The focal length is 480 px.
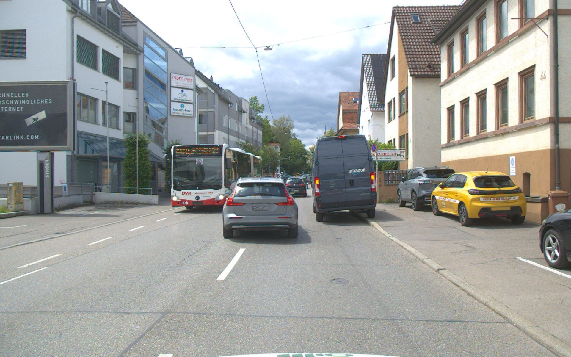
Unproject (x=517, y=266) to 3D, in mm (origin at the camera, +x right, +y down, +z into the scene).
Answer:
(3807, 1451, 8030)

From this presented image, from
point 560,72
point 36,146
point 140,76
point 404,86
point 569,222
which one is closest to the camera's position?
point 569,222

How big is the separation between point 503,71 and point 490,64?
118cm

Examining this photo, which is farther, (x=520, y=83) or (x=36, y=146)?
(x=36, y=146)

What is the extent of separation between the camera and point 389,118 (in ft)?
123

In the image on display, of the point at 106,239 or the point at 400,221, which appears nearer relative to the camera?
the point at 106,239

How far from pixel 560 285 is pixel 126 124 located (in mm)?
34364

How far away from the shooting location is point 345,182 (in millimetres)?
15692

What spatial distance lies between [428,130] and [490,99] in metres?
11.6

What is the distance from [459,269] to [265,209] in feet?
15.2

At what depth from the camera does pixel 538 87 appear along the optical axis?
14.2 meters

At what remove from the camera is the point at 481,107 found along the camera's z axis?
18.8 m

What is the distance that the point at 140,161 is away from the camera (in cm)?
2818

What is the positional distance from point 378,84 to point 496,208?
35.1 metres

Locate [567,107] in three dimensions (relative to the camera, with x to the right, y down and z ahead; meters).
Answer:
(7.75, -1.82, 13.40)

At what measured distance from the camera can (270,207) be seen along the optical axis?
35.9 ft

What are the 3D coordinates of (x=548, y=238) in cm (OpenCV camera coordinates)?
(435, 100, 809)

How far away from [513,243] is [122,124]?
29205 millimetres

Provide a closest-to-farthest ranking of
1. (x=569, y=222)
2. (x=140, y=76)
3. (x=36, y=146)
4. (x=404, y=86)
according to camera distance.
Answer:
(x=569, y=222), (x=36, y=146), (x=404, y=86), (x=140, y=76)

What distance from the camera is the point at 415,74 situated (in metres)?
28.9

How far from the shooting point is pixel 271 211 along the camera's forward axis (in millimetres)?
10963

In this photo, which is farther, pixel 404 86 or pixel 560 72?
pixel 404 86

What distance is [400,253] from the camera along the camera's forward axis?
9.74 metres
